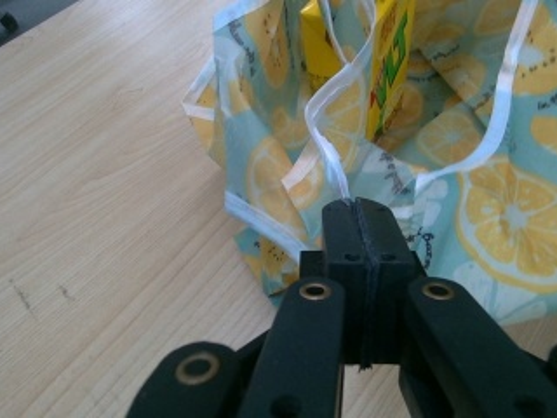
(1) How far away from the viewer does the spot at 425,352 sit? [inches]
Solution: 2.4 inches
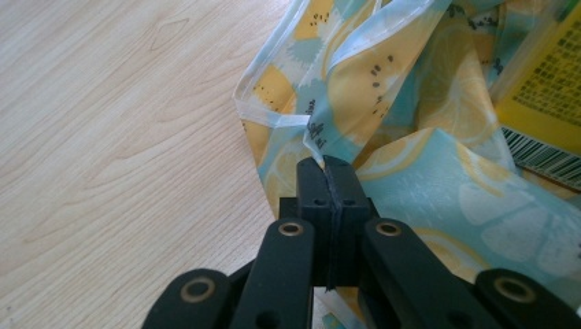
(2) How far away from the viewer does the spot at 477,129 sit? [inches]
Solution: 4.3 inches
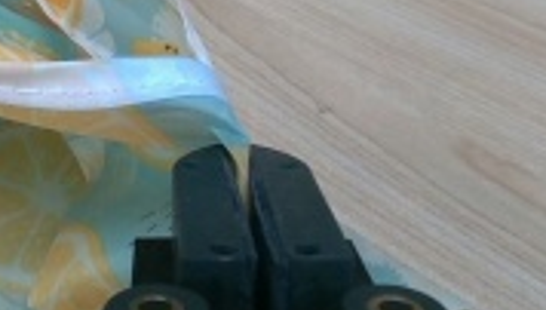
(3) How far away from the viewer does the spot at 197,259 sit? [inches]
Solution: 3.1 inches
